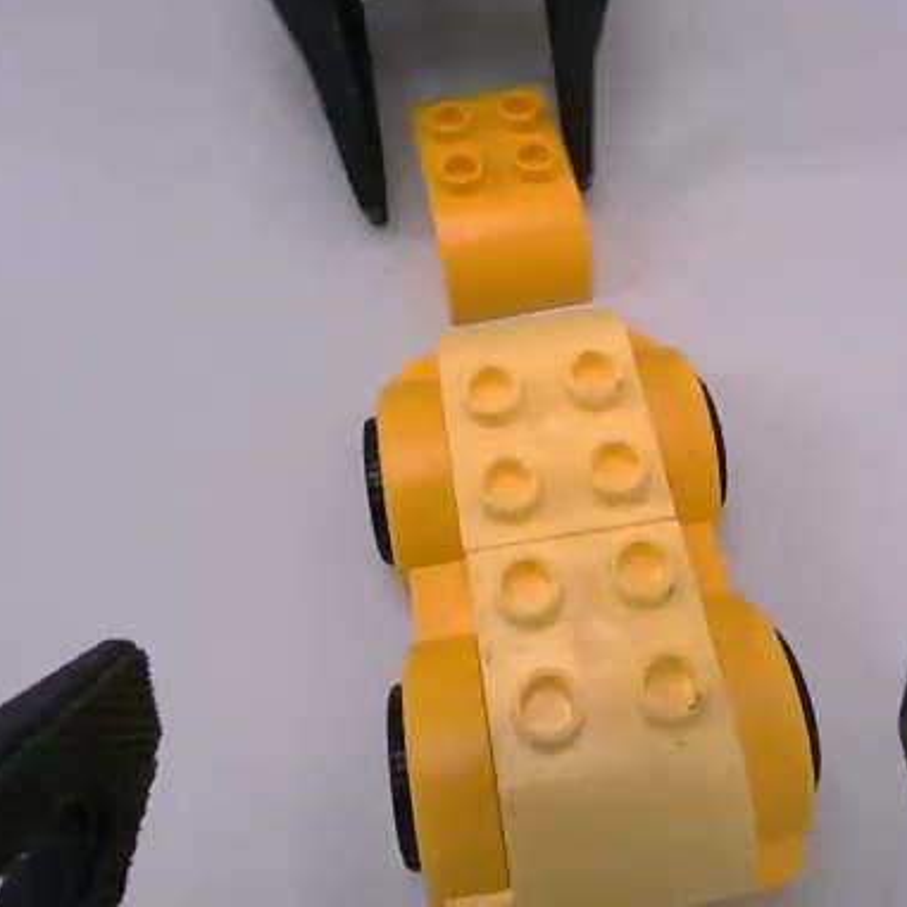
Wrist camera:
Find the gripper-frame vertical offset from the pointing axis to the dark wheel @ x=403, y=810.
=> The gripper should go 3.9 cm down.
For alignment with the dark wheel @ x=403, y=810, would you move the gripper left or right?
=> Left, no doubt.
